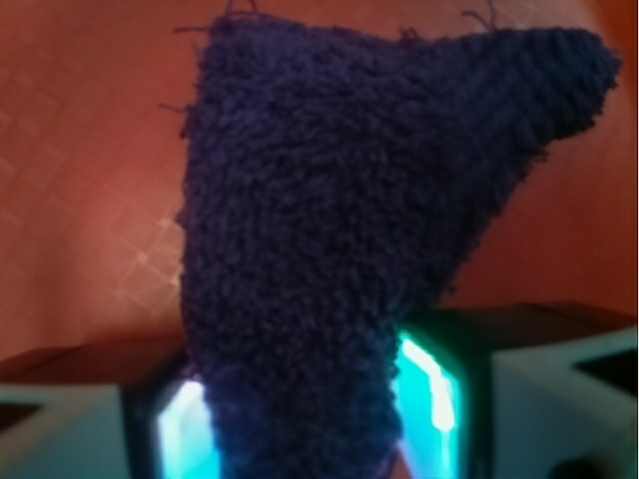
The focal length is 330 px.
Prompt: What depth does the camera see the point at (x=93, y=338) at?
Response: 0.067 metres

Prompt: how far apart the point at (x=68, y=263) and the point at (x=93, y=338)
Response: 0.016 metres

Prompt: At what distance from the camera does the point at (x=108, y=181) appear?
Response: 0.066 metres

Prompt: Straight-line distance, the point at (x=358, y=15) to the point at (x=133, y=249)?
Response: 0.071 metres

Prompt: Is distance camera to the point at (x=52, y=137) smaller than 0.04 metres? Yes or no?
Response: no

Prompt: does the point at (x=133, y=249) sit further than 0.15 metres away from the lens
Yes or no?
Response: no

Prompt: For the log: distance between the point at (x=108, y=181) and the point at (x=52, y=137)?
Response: 0.016 metres

